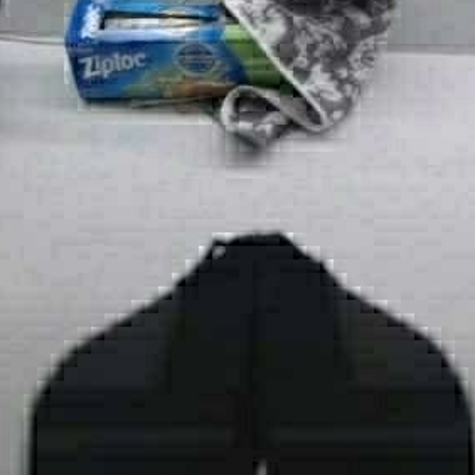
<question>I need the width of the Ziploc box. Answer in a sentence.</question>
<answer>That'd be about 7.9 cm.</answer>
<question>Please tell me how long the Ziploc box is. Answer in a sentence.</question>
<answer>I make the Ziploc box about 13.2 cm.</answer>
